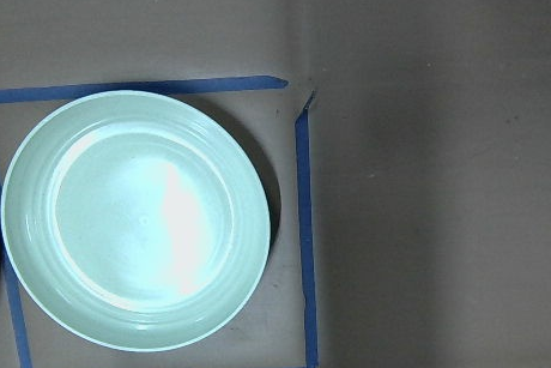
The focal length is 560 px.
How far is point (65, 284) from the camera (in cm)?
43.2
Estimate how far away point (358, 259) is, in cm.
44.6
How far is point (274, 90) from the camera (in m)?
0.411
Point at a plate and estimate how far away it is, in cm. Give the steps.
Pixel: (135, 217)
Opposite edges: (2, 221), (268, 221)
Span in pixels = 268 − 2 = 266 px
Physical span ≈ 19.4 cm
Distance = focal length × physical span ÷ span in pixels = 560 × 19.4 ÷ 266 = 40.8 cm
